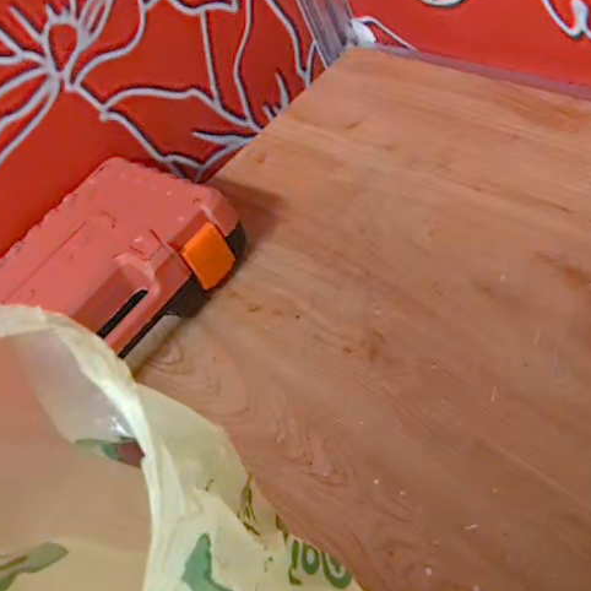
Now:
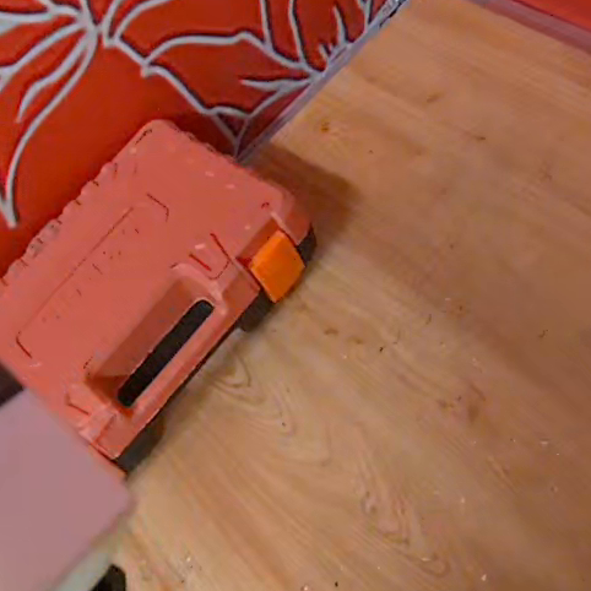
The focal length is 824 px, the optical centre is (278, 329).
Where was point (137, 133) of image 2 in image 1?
[96, 168]
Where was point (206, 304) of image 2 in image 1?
[143, 290]
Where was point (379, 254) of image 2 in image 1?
[300, 244]
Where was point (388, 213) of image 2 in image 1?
[310, 214]
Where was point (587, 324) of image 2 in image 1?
[474, 271]
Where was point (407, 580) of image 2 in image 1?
[309, 495]
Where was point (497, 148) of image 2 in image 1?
[404, 154]
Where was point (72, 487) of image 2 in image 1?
moved
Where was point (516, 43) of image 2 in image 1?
[424, 77]
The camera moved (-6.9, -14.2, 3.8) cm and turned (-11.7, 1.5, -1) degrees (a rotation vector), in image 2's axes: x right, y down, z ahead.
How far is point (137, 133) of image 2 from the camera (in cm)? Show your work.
In image 1: (96, 168)
Lens distortion: small, but non-square pixels can throw off triangulation
Depth ≈ 68.8 cm
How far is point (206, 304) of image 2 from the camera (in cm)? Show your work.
In image 1: (143, 290)
Lens distortion: small
Without the rotation = (143, 290) rotated by (11.7, -1.5, 1) degrees = (118, 114)
Parallax in y = 114 − 304 = -190 px
Pixels from centre = 114 − 329 = -215 px
Depth = (focal length × move down − pixels from centre × move ahead) ÷ parallax = (824 × (-14.2) − (-215) × 3.8) ÷ (-190) = (-11700.8 − (-817)) ÷ (-190) = -10883.8 ÷ (-190) = 57.3 cm
